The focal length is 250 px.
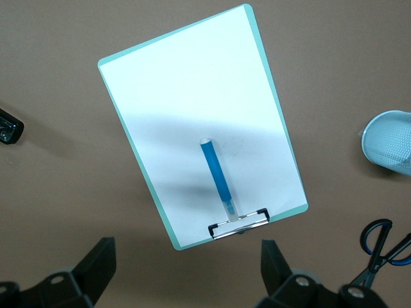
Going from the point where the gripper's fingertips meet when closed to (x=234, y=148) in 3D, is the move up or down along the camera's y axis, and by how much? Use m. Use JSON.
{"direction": "up", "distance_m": 0.070}

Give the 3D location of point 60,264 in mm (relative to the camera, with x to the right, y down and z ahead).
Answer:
(-244, 183, 411)

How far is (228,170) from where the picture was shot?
372 millimetres

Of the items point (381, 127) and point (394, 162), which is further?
point (381, 127)

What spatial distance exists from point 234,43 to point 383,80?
21.5 cm

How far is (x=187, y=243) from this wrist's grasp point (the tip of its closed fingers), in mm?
249

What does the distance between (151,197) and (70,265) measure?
0.187 m

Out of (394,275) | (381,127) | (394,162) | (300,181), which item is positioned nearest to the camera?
(394,162)

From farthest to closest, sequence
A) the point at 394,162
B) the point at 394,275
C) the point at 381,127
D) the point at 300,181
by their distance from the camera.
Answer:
the point at 394,275
the point at 300,181
the point at 381,127
the point at 394,162

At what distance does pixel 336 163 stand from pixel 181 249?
0.904 ft

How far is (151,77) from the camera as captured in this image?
0.346 meters

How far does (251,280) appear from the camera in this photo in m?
0.412

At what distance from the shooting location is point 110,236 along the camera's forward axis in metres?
0.399

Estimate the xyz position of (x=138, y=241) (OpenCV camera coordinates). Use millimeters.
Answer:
(-111, 140, 400)

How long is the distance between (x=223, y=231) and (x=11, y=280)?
0.370 m

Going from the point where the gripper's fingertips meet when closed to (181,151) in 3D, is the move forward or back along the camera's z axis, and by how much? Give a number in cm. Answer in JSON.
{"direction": "forward", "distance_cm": 20.4}

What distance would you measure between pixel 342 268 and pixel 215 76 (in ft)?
1.206

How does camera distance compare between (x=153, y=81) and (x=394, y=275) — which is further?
(x=394, y=275)

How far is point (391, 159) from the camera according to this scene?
1.001 ft

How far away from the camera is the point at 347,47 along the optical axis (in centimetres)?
33.4

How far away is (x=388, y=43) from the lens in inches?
13.09

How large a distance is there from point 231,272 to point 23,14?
485mm

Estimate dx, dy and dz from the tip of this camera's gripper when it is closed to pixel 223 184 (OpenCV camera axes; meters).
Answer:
(0.034, -0.017, 0.203)

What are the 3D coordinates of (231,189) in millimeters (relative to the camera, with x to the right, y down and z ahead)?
(38, 52, 379)

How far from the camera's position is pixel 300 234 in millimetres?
394

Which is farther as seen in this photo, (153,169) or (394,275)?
(394,275)

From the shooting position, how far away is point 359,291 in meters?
0.095
